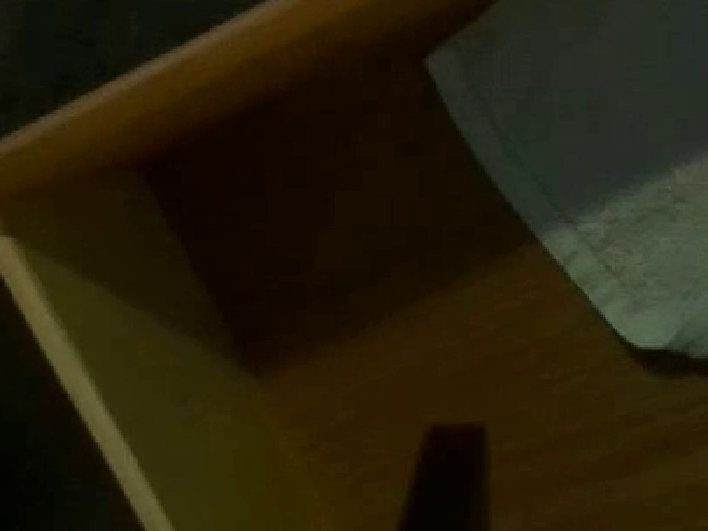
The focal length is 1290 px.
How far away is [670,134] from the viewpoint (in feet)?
1.738

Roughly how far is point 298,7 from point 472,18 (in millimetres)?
119

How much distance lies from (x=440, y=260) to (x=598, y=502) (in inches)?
5.15

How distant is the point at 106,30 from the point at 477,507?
1.266m

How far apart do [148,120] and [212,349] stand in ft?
0.462

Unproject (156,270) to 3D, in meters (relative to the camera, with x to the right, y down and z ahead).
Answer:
(-0.082, 0.003, 0.578)

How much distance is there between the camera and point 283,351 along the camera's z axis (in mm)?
605

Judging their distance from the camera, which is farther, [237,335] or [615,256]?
[237,335]

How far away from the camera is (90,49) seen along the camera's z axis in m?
1.361

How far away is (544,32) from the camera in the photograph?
0.539 meters

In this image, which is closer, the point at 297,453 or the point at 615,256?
the point at 615,256

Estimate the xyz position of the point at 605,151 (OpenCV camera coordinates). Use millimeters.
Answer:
(107, -49, 540)

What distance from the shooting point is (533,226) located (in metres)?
0.556

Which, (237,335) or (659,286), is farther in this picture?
(237,335)

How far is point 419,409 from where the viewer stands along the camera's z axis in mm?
589

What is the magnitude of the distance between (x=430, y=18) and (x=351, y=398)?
176mm

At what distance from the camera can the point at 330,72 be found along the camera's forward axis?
57.1cm

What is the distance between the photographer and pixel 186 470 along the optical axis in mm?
533

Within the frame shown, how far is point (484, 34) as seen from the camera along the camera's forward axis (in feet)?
1.794

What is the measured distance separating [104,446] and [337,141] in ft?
0.544

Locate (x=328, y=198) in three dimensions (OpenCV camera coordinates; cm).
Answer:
(-1.0, -2.9, 58.4)
